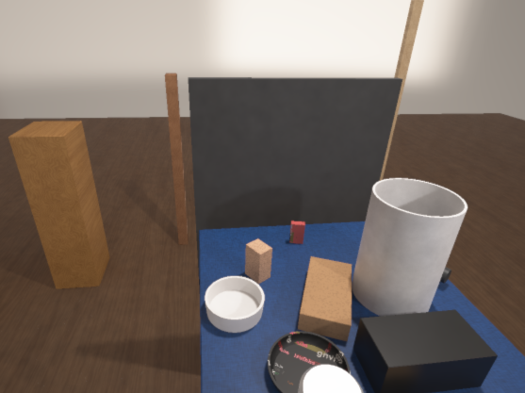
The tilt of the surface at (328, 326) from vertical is 0 deg.
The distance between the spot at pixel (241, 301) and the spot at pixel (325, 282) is 15.6 cm.
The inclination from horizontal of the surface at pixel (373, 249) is 90 deg.
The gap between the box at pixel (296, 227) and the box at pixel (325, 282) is 9.4 cm.
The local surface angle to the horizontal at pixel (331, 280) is 0 deg.
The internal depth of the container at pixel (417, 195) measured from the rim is 20.4 cm.
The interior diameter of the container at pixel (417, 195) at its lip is 13.2 cm.
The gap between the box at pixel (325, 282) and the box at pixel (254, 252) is 7.1 cm.
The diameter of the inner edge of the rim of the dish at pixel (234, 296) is 9.4 cm.
